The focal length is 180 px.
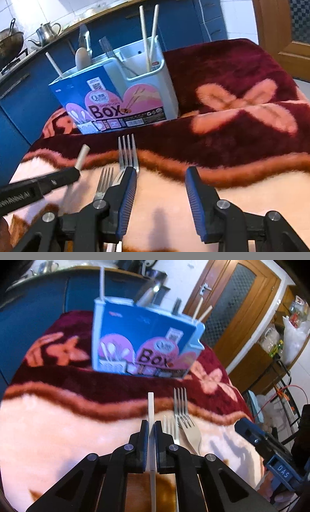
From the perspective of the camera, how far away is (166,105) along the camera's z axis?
25.0cm

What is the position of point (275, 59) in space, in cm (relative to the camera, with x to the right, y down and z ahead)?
(97.2, -53.8, 110.0)

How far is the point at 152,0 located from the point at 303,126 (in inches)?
36.61

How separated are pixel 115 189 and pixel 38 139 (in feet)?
1.30

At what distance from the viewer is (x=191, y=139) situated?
21.0 cm

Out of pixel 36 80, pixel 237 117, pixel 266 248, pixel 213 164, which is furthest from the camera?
pixel 36 80

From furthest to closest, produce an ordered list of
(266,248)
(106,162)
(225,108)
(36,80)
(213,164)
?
(36,80) → (225,108) → (106,162) → (213,164) → (266,248)

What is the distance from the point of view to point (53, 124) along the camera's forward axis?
401mm

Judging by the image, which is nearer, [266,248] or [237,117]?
[266,248]

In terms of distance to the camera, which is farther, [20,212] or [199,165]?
[20,212]

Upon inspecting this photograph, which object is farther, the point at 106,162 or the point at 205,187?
the point at 106,162

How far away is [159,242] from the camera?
0.429ft

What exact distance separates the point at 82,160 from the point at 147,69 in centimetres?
16.2

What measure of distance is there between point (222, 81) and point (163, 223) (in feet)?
0.80

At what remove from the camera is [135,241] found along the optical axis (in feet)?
0.45

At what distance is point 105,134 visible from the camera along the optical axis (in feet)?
0.91

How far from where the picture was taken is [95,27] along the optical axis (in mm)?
644

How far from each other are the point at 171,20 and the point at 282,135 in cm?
96.6

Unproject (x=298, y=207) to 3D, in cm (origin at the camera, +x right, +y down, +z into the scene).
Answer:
(12.5, 7.1, 10.3)

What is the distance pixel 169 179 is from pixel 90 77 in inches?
6.29

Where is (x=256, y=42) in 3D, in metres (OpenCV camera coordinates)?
(0.837, -0.695, 1.163)

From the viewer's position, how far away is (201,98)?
284mm

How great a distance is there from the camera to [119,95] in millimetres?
230
